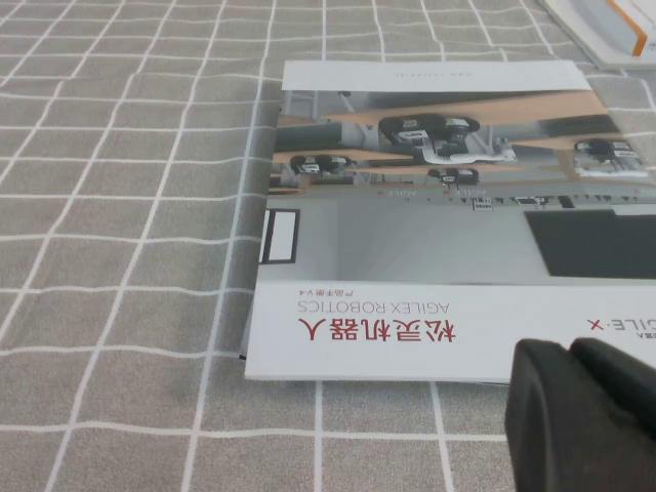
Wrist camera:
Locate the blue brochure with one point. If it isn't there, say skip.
skip
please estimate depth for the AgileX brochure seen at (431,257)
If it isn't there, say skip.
approx. 29.8 cm
